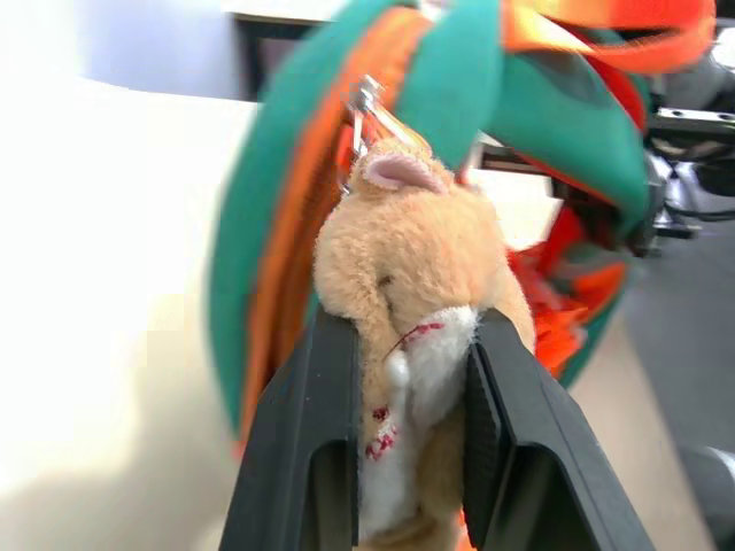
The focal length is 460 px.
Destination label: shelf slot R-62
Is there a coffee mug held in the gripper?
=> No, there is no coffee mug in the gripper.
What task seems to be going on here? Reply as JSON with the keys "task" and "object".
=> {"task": "gripping a plush toy attached to a bag-like item", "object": "tan plush toy"}
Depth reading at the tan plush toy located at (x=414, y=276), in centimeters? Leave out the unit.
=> 7.6
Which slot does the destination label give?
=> Shelf slot R-62
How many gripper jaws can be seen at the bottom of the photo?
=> There are two gripper jaws.
